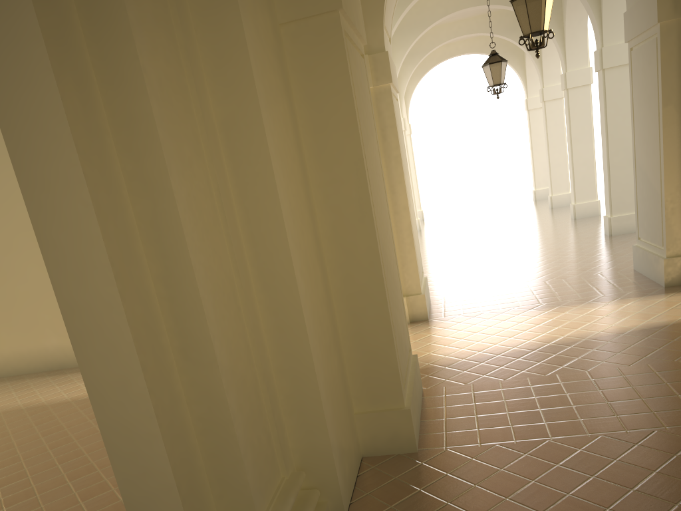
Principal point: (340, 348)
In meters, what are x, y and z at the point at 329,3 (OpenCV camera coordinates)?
(-0.08, -2.48, 4.19)

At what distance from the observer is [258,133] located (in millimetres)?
3621

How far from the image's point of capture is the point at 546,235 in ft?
49.9

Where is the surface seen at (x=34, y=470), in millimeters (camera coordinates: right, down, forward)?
(-3368, 1340, 6418)

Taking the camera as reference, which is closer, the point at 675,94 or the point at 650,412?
the point at 650,412

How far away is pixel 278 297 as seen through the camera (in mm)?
3930

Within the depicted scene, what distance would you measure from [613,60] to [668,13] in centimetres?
524

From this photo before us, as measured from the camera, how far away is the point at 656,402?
17.1 ft

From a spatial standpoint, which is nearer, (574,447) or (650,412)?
(574,447)

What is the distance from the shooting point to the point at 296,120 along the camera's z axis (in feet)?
14.6

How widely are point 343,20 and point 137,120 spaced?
7.27ft

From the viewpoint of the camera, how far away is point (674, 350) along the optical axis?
20.7 feet

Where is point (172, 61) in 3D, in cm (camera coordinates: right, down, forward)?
(-93, -159, 323)

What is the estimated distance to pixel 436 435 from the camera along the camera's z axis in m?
5.41

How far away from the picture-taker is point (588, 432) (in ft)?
16.2

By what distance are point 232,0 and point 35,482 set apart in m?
5.05

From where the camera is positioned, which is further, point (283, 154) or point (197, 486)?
point (283, 154)

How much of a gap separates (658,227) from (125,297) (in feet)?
27.4

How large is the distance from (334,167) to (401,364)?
1.80m

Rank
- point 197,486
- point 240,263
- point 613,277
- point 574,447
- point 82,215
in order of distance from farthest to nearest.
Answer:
point 613,277 > point 574,447 > point 240,263 > point 197,486 > point 82,215

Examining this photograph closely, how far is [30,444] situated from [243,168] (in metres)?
5.31

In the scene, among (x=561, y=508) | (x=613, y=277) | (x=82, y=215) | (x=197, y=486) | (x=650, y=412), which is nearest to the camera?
(x=82, y=215)

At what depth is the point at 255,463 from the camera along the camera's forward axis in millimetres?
3668
